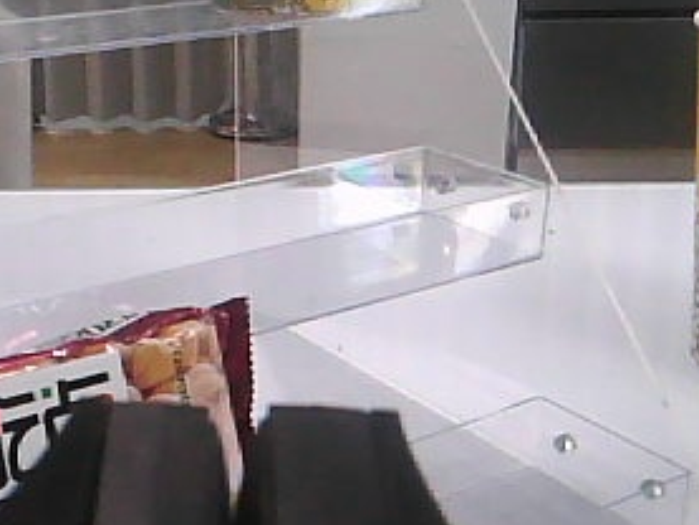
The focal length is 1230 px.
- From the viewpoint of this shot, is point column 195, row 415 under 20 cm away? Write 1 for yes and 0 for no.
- 1
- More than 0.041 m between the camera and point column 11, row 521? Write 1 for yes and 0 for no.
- 1
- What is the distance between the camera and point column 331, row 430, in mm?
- The depth is 110 mm.
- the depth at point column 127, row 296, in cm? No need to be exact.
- The camera is 39 cm from point column 127, row 296.
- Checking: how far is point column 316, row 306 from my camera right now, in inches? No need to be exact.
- It's 18 in away.
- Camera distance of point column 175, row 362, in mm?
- Around 367 mm.
